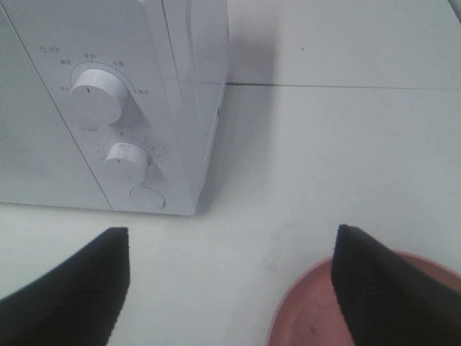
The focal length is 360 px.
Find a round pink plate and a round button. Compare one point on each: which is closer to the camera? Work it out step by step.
Round pink plate: pixel (307, 317), depth ≈ 32.7 cm
Round button: pixel (99, 96), depth ≈ 25.4 cm
Compare the depths: 25.4 < 32.7
Closer to the camera: round button
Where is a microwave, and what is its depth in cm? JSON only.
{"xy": [112, 84], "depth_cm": 25.5}
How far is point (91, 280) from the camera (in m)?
0.091
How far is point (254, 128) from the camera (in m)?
0.495
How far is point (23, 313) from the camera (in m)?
0.069
